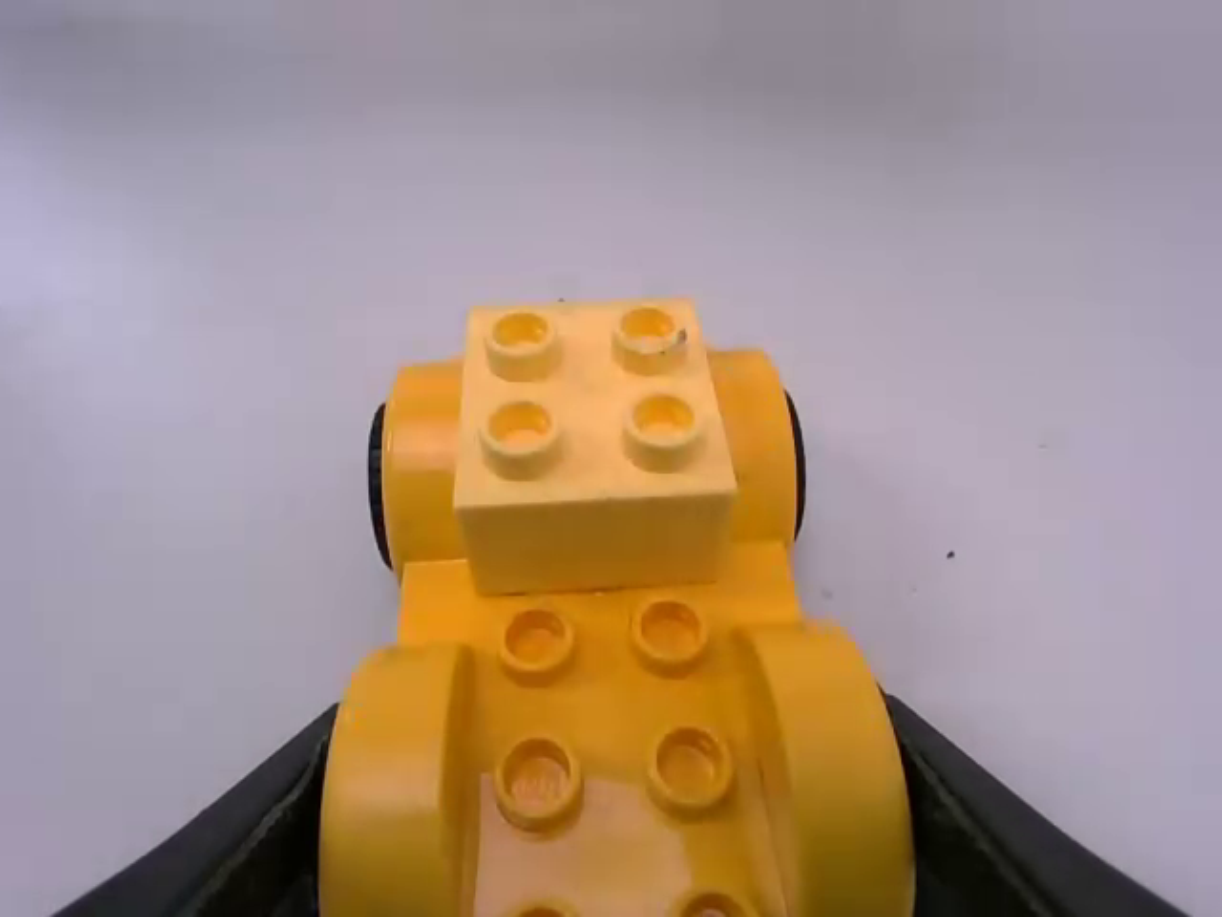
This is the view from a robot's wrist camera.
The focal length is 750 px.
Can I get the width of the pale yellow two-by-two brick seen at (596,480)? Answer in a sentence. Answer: The pale yellow two-by-two brick seen at (596,480) is roughly 3.1 centimetres across.
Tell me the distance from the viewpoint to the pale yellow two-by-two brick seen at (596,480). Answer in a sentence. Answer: The estimated depth of the pale yellow two-by-two brick seen at (596,480) from the camera is 8.2 centimetres.
